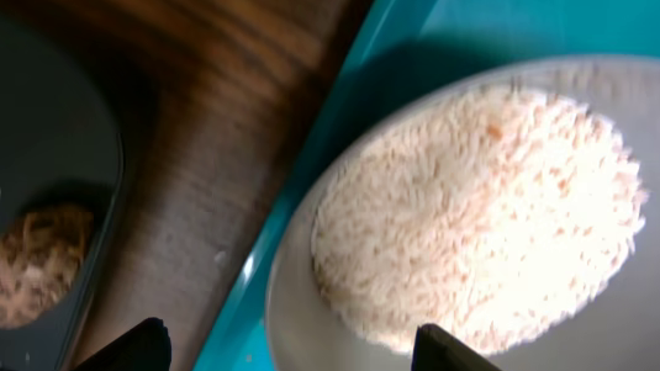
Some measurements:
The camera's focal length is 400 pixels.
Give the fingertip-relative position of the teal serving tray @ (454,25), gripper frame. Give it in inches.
Right 1.8 in; up 2.6 in; forward 2.0 in.
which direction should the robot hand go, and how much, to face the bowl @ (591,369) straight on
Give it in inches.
Right 3.6 in; down 1.1 in.
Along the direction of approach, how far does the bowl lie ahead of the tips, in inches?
0.6 in.
